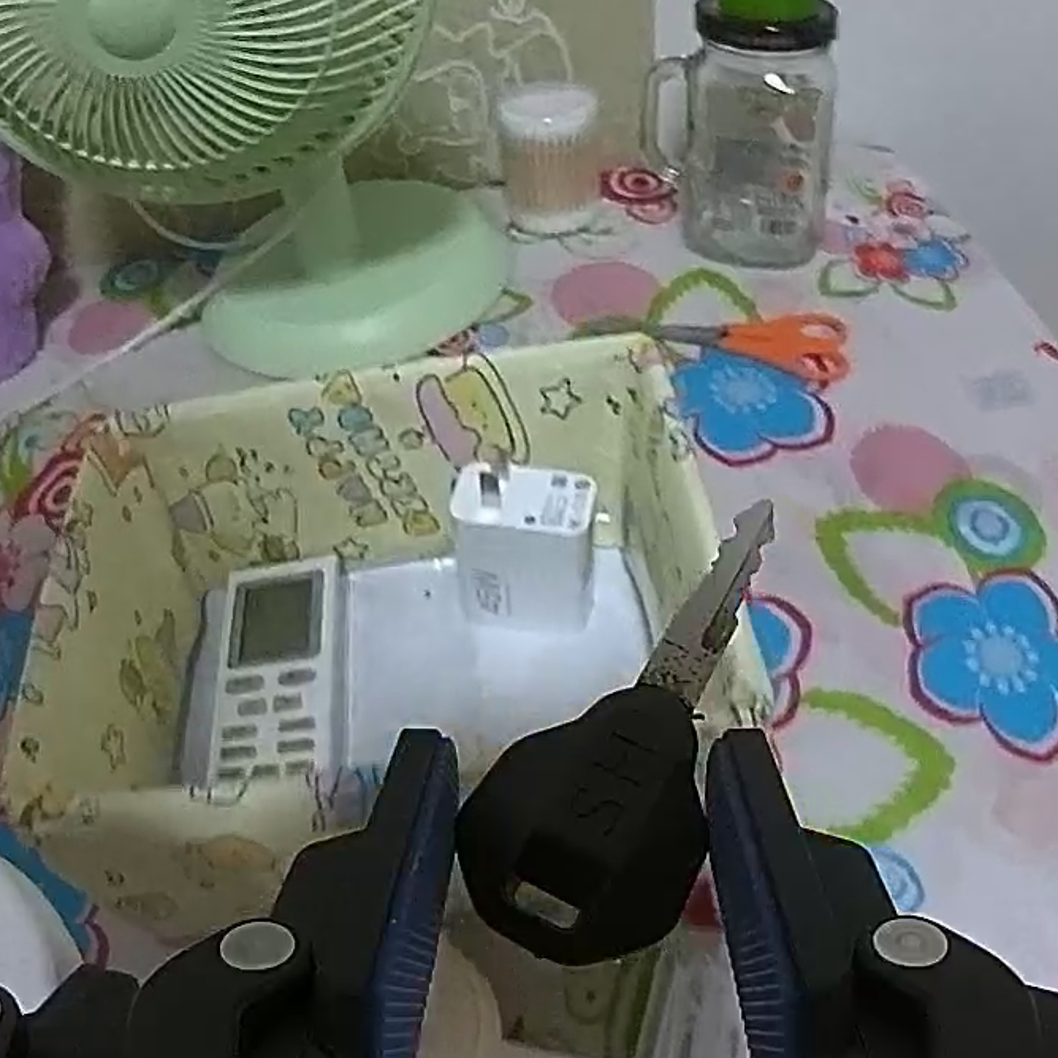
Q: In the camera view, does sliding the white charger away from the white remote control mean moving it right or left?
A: Right.
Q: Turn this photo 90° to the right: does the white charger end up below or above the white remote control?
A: Below.
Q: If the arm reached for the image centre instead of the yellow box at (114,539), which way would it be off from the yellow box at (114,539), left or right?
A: Right.
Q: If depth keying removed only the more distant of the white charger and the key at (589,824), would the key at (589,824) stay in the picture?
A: Yes.
